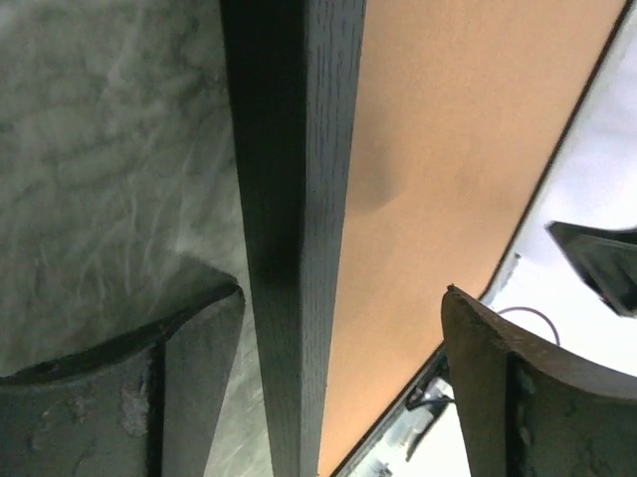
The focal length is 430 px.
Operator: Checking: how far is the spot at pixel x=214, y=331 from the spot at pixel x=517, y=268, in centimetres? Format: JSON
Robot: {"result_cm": 83}
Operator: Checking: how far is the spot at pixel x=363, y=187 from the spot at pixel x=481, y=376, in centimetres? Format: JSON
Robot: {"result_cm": 9}
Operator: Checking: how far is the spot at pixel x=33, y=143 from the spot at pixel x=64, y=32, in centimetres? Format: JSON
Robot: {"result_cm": 2}
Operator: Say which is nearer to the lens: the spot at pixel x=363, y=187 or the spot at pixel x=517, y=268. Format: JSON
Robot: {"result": "spot at pixel x=363, y=187"}
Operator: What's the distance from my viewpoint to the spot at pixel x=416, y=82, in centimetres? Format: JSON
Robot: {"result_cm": 16}
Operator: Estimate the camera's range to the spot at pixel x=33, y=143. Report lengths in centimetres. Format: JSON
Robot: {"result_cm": 8}
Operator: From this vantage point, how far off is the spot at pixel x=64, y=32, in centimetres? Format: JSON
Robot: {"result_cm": 8}
